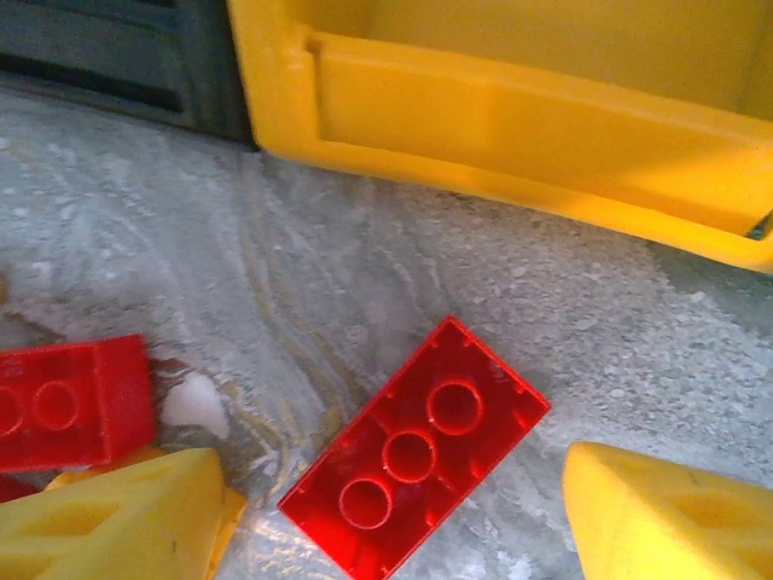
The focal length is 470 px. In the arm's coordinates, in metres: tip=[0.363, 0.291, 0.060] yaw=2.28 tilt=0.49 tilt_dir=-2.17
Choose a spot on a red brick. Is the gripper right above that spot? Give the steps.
Red brick: pixel (417, 453)
Spot straight below the gripper: (403, 441)
Offset right in the image ≈ 0.002 m
Offset up in the image ≈ -0.003 m
Image right, in the arm's axes = (cos(yaw), sin(yaw)) = (cos(2.28), sin(2.28)) = (-0.651, 0.759)
Image up, in the arm's axes = (-sin(yaw), cos(yaw)) = (-0.759, -0.651)
Move = offset right * image right + offset up * image up = 0.002 * (-0.651, 0.759) + (-0.003) * (-0.759, -0.651) = (0.001, 0.003) m
Target = tip + move = (0.363, 0.291) + (0.001, 0.003) = (0.364, 0.294) m
Distance to move = sqrt(0.001^2 + 0.003^2) = 0.003 m
Lined up (within 0.02 m)? 0.003 < 0.02, so yes
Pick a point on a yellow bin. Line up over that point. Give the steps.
Yellow bin: pixel (507, 121)
Spot straight below the gripper: (403, 441)
Offset right in the image ≈ 0.023 m
Offset up in the image ≈ 0.066 m
Image right, in the arm's axes = (cos(yaw), sin(yaw)) = (cos(2.28), sin(2.28)) = (-0.651, 0.759)
Image up, in the arm's axes = (-sin(yaw), cos(yaw)) = (-0.759, -0.651)
Move = offset right * image right + offset up * image up = 0.023 * (-0.651, 0.759) + 0.066 * (-0.759, -0.651) = (-0.065, -0.026) m
Target = tip + move = (0.363, 0.291) + (-0.065, -0.026) = (0.298, 0.265) m
Distance to move = sqrt((-0.065)^2 + (-0.026)^2) = 0.070 m
Lined up before moving (within 0.02 m)? 0.070 >= 0.02, so no
